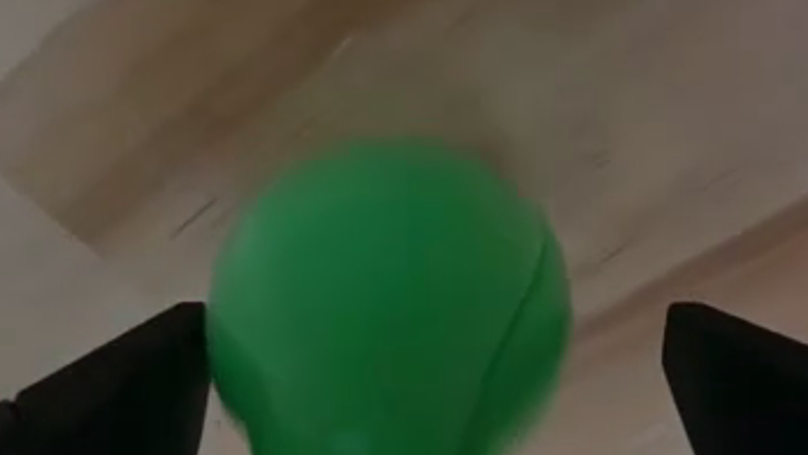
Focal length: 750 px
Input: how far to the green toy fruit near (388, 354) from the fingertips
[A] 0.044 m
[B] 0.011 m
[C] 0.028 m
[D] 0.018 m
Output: C
